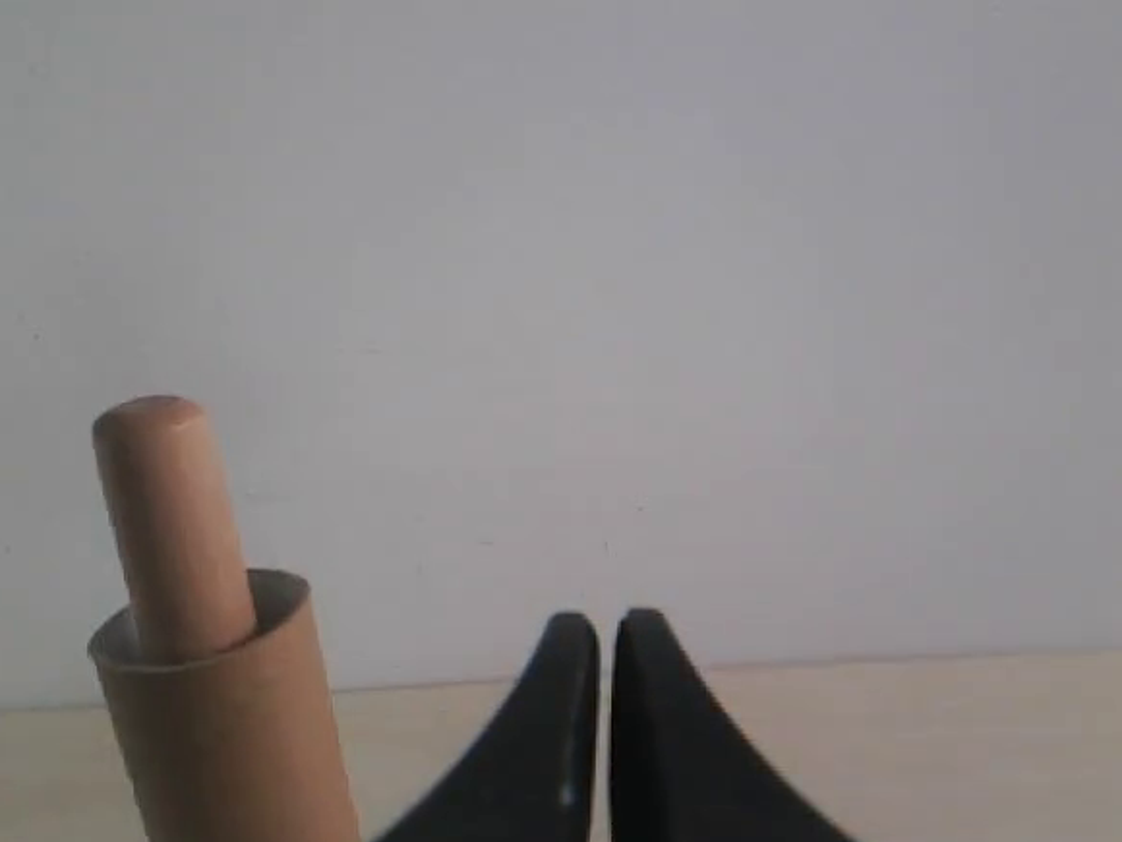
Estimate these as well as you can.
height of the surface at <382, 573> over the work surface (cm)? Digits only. 8.7
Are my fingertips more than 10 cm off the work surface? yes
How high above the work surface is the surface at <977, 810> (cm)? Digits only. 0.0
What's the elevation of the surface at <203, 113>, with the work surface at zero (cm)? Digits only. 38.0
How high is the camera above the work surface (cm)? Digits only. 37.1
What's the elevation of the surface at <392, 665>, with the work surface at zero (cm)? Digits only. 1.6
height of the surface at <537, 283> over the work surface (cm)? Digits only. 27.2
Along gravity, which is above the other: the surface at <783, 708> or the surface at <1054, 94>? surface at <1054, 94>
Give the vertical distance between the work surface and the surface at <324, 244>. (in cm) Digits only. 30.4
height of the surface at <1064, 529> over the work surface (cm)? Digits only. 8.7
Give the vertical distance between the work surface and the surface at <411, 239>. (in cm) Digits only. 30.3
